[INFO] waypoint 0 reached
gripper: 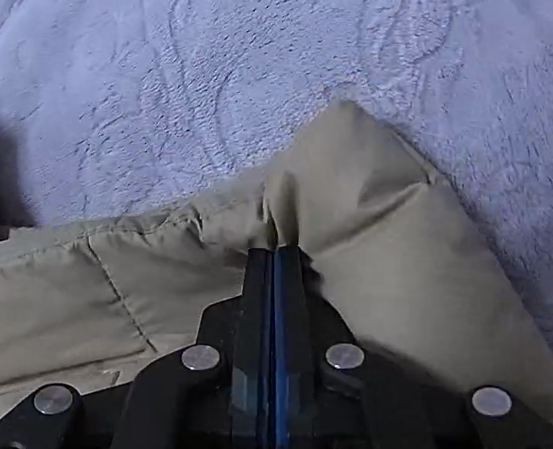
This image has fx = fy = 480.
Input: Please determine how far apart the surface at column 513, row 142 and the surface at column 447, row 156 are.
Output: 1.7 centimeters
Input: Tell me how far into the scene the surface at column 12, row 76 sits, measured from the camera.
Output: 17.9 centimeters
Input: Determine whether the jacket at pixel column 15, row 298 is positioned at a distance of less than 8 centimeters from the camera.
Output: no
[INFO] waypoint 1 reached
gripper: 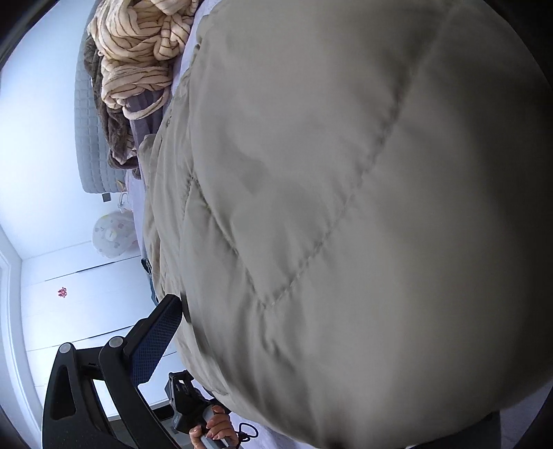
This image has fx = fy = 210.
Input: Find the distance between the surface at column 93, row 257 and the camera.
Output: 175.2 centimeters
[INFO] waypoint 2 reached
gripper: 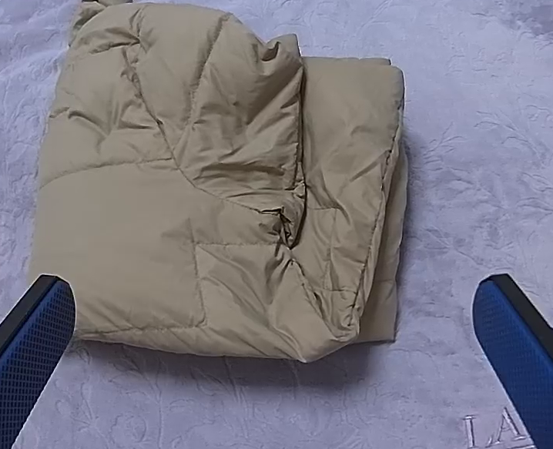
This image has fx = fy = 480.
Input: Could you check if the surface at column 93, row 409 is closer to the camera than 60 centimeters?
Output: yes
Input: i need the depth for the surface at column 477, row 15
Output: 48.3 centimeters
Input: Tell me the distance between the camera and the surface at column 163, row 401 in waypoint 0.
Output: 7.1 centimeters
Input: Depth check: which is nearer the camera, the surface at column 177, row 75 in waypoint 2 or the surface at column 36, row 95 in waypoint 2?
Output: the surface at column 177, row 75 in waypoint 2
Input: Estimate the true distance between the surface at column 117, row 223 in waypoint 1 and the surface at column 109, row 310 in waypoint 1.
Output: 89.8 centimeters
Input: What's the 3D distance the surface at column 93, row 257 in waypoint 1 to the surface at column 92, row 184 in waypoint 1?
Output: 95.2 centimeters
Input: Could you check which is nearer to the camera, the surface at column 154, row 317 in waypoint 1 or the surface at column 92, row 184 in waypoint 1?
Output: the surface at column 154, row 317 in waypoint 1
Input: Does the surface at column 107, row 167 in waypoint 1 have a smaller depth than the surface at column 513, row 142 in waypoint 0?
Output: no
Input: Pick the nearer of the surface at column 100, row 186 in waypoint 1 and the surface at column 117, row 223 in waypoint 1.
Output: the surface at column 100, row 186 in waypoint 1
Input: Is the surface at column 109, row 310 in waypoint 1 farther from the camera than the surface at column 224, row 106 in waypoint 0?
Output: yes
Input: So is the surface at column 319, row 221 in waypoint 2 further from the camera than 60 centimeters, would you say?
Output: no
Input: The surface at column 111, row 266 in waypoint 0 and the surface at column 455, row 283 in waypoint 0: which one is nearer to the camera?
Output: the surface at column 455, row 283 in waypoint 0
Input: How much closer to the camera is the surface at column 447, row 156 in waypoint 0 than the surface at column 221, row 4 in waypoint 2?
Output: 42.8 centimeters
